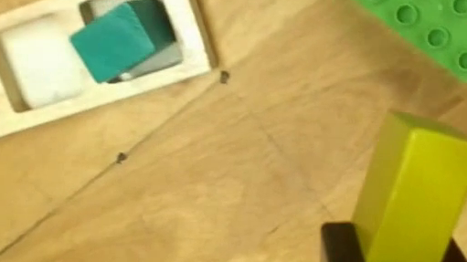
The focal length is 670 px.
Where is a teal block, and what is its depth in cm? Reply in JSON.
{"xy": [126, 35], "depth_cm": 28.2}
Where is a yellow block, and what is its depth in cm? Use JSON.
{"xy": [422, 167], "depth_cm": 14.7}
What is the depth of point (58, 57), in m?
0.33
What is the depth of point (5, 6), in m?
0.32
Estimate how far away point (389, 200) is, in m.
0.15
